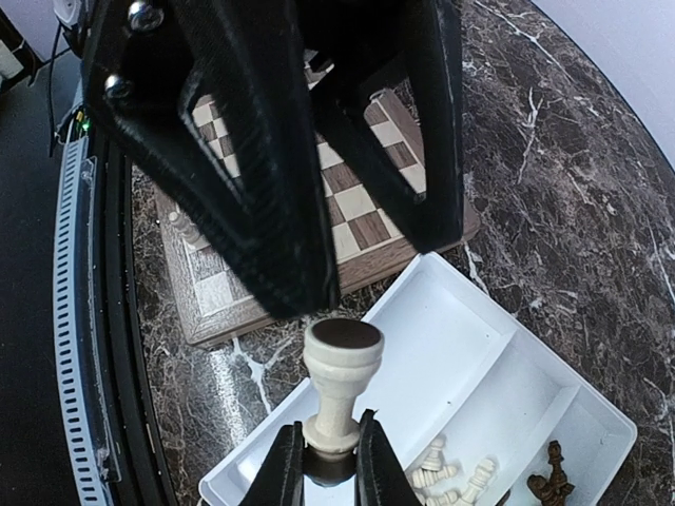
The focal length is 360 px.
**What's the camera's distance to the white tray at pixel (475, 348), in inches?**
About 11 in from the camera.

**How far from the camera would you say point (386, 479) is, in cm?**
I'd say 6 cm.

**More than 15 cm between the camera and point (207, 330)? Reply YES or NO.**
YES

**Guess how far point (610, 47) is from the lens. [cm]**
Roughly 39 cm.

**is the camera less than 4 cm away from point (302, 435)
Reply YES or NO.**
NO

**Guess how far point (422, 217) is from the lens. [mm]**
99 mm.

